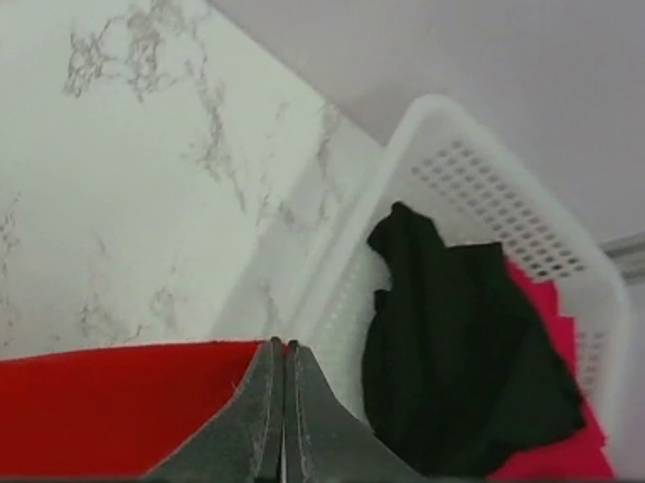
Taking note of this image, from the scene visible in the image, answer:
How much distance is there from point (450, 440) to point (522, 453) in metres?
0.061

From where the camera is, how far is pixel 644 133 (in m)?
0.470

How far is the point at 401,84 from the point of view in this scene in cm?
51.3

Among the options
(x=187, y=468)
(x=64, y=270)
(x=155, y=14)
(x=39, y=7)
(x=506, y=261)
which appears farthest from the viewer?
(x=506, y=261)

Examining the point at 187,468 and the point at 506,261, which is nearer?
the point at 187,468

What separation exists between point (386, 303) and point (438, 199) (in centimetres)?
9.6

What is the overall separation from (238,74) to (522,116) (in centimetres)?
21.6

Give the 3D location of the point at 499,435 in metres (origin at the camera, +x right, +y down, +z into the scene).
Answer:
(0.110, 0.121, 0.410)

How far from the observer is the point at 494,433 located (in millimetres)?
409

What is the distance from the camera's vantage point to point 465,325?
0.481 meters

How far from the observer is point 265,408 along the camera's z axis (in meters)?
0.105

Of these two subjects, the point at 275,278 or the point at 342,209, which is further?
the point at 342,209

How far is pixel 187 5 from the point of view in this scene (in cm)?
50.0

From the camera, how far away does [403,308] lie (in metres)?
0.488

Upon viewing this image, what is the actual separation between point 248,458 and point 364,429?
20 mm

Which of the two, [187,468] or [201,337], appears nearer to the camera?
[187,468]

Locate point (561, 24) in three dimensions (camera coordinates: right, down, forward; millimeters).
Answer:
(150, -136, 425)

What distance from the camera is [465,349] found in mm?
469

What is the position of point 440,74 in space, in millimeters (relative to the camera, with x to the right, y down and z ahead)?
(86, -122, 492)

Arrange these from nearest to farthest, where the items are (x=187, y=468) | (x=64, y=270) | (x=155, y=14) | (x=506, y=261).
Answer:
(x=187, y=468) < (x=64, y=270) < (x=155, y=14) < (x=506, y=261)

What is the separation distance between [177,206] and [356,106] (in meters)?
0.182

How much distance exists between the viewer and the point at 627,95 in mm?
449

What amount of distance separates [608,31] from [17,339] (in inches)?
15.87
